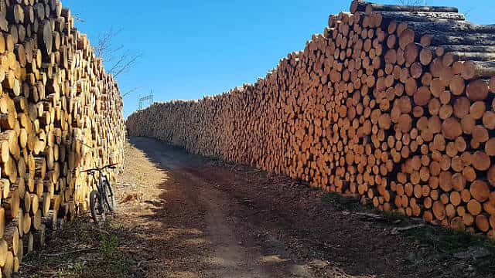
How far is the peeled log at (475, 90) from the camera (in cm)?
527.7
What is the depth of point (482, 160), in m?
5.16
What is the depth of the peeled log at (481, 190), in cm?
515.8
